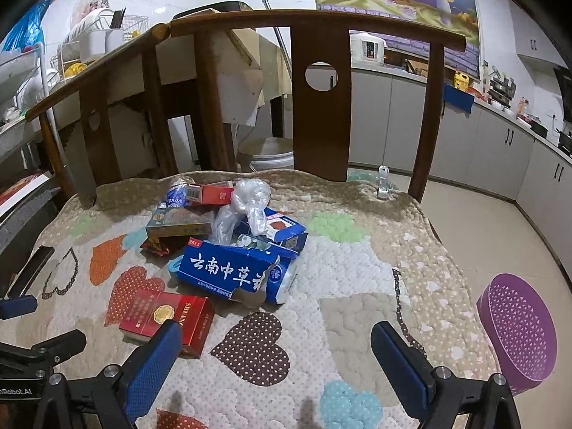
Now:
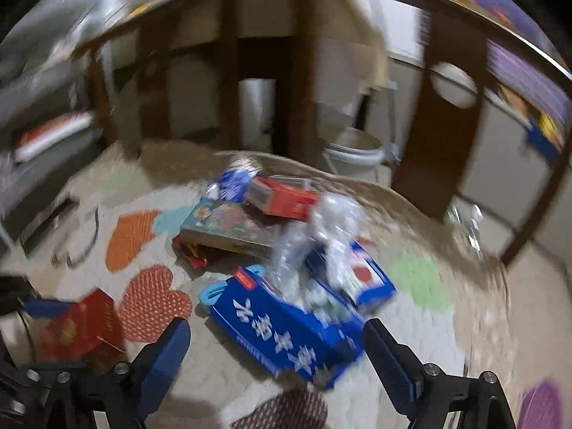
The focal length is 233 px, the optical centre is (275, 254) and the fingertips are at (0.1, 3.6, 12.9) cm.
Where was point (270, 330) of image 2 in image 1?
[217, 265]
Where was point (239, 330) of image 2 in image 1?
[198, 277]
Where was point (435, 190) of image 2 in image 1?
[333, 161]
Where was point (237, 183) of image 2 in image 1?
[179, 197]
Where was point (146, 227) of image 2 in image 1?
[117, 248]
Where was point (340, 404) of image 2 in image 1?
[289, 317]
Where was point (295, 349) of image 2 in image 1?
[236, 271]
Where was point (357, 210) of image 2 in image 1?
[265, 186]
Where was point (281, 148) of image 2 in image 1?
[207, 167]
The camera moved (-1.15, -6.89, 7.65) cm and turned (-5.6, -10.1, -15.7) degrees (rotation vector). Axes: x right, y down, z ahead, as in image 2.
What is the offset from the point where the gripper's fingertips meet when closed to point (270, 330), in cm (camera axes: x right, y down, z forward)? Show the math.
In image 1: (217, 265)
Lens distortion: small
Without the rotation = (217, 265) rotated by (5.6, 10.1, 15.7) degrees = (261, 232)
Disparity in y = 232 - 330 = -98 px
Pixels from centre = 232 - 254 = -22 px
Depth = (focal length * move down - pixels from centre * move ahead) / disparity = (233 * (-6.89) - (-22) * 7.65) / (-98) = (-1605.37 - (-168.3)) / (-98) = -1437.07 / (-98) = 14.7 cm
Right of the camera = (x - centre x) * depth / focal length = (270 - 275) * 14.7 / 233 = -0.3 cm
Down from the camera = (y - centre y) * depth / focal length = (330 - 254) * 14.7 / 233 = 4.8 cm
From the fingertips = (right, down, depth) - fingertips = (-0.3, 4.8, 14.7) - (0.1, 3.6, 12.9) = (-0.4, 1.2, 1.8) cm
Is that point where the fingertips would close? maybe
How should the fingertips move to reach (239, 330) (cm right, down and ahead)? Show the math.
In image 1: (198, 277)
Lens distortion: small
Without the rotation = (198, 277) rotated by (5.6, 10.1, 15.7) degrees = (241, 239)
Disparity in y = 239 - 330 = -91 px
Pixels from centre = 239 - 254 = -15 px
Depth = (focal length * move down - pixels from centre * move ahead) / disparity = (233 * (-6.89) - (-15) * 7.65) / (-91) = (-1605.37 - (-114.75)) / (-91) = -1490.62 / (-91) = 16.4 cm
Right of the camera ≈ -2.7 cm
Down from the camera ≈ 5.6 cm
From the fingertips = (right, down, depth) - fingertips = (-2.7, 5.6, 16.4) - (0.1, 3.6, 12.9) = (-2.8, 2.0, 3.5) cm
Is that point where the fingertips would close? no
